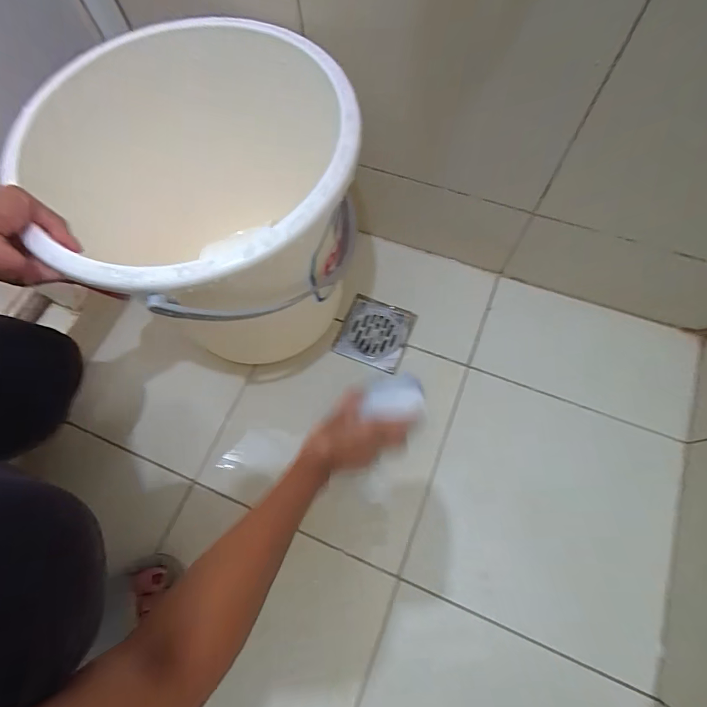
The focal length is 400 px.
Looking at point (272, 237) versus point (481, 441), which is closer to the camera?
point (272, 237)

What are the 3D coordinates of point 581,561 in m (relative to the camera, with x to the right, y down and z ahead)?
(0.280, 0.256, 0.489)

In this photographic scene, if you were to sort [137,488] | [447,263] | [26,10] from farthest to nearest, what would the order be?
[447,263] > [137,488] > [26,10]

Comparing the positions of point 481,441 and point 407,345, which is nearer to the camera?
point 481,441

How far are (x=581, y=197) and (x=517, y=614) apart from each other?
0.50 metres

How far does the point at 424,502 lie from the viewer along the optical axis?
52.9 centimetres

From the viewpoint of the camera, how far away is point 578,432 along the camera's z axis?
0.54 meters

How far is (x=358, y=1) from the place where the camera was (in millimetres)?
411

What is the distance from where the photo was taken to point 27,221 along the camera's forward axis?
12.91 inches

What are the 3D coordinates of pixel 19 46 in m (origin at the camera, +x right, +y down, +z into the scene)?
(-0.365, -0.335, 0.433)

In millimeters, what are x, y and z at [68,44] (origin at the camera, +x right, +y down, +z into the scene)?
(-336, -364, 469)

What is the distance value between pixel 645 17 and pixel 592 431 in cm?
44.0

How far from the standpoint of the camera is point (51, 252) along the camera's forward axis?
0.33 m

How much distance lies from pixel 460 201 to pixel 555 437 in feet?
1.14

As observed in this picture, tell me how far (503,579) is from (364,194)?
55.7 centimetres

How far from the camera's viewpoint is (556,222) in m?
0.51

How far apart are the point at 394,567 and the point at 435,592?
0.06 metres

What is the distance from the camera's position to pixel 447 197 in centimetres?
54.3

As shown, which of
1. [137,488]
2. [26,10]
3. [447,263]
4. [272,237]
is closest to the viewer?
[272,237]

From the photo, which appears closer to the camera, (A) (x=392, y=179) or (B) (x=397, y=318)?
(A) (x=392, y=179)

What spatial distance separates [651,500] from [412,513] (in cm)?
29.4

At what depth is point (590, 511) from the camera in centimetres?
50.6

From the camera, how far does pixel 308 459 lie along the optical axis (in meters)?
0.43
